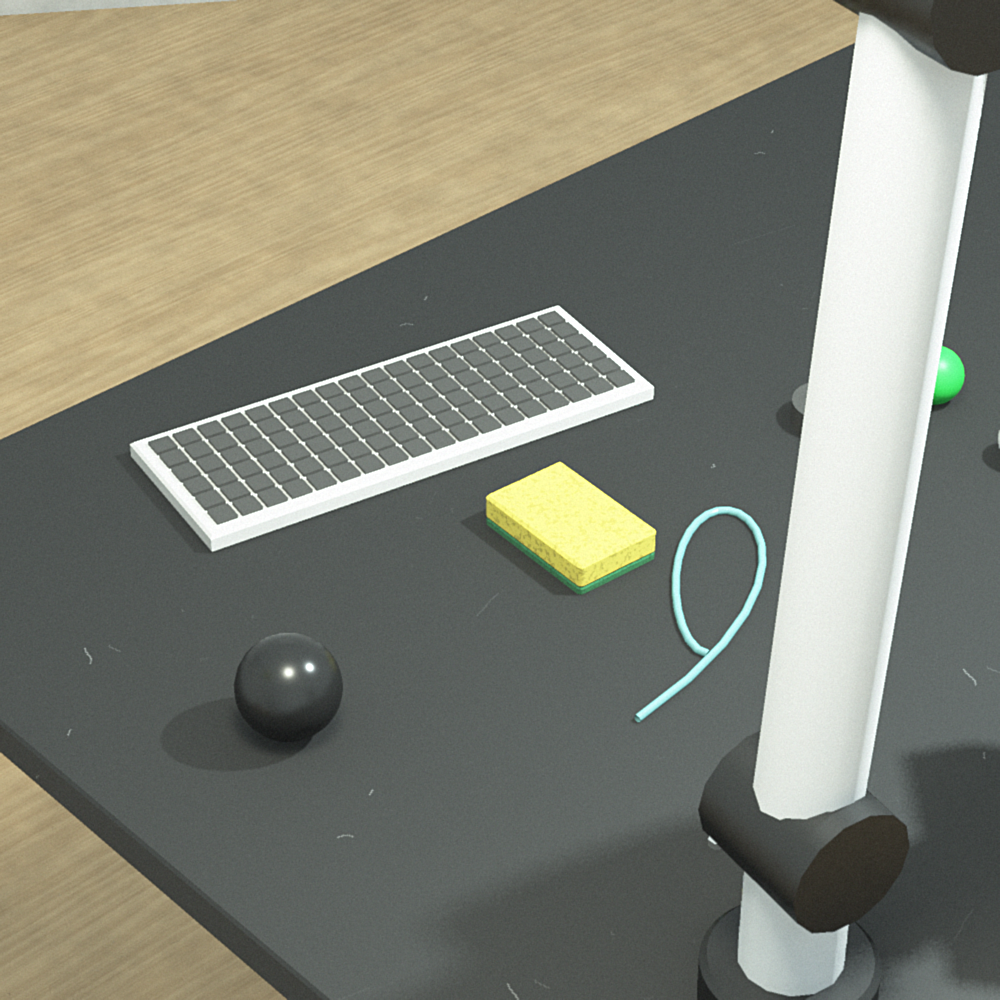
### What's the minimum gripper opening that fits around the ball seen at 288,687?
0.07 m

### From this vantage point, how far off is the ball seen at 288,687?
1.57 m

